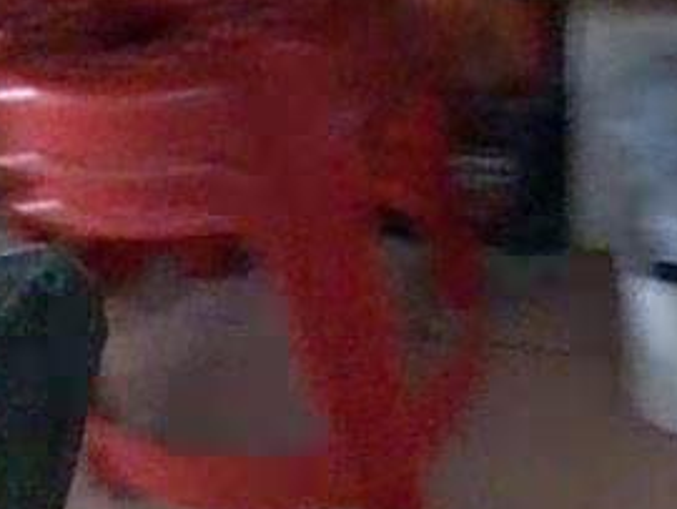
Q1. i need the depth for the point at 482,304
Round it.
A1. 102 centimetres.

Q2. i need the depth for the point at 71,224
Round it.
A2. 65 centimetres.

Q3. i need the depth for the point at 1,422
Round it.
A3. 7 centimetres.

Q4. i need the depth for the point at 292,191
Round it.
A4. 61 centimetres.

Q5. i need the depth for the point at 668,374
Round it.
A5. 84 centimetres.

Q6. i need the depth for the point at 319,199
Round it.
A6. 62 centimetres.

